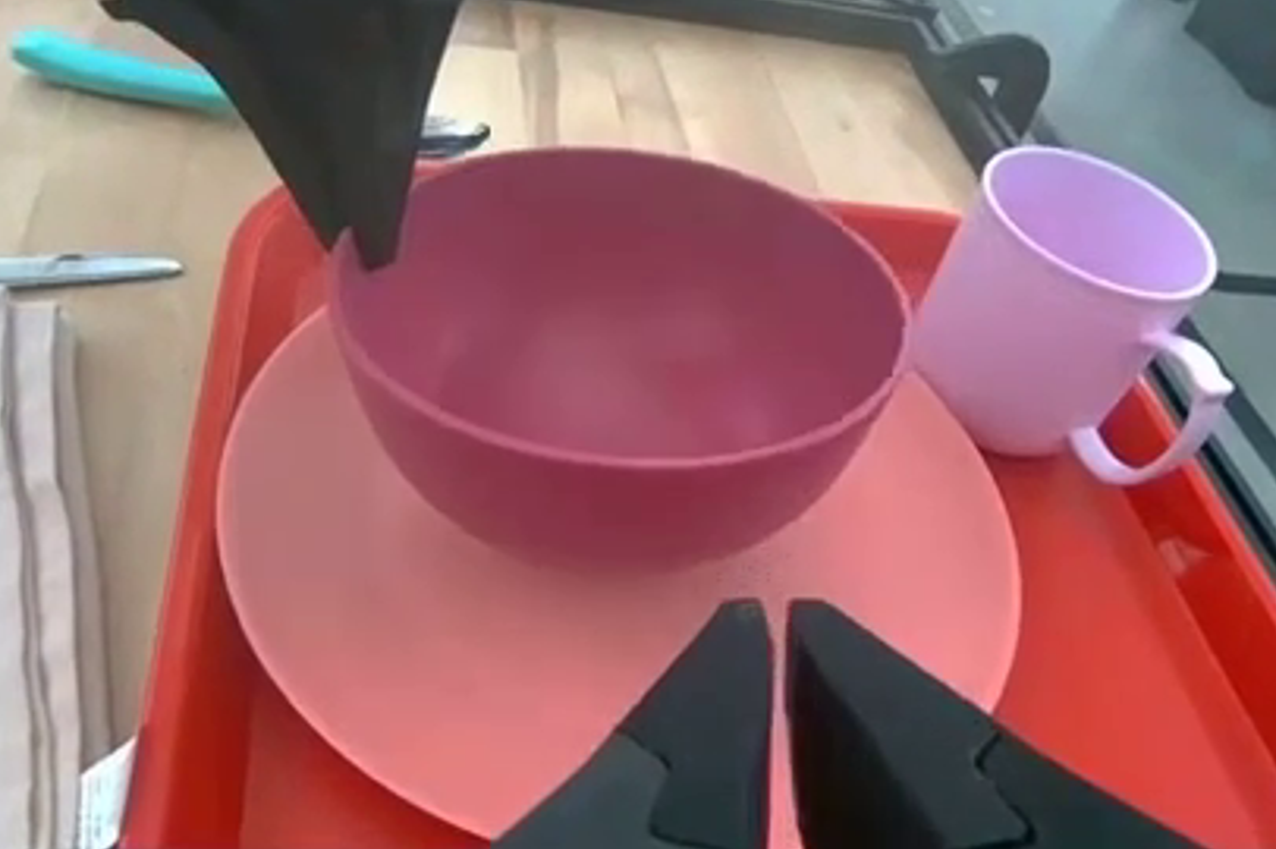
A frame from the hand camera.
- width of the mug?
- 0.104 m.
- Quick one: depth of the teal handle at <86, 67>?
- 0.417 m.
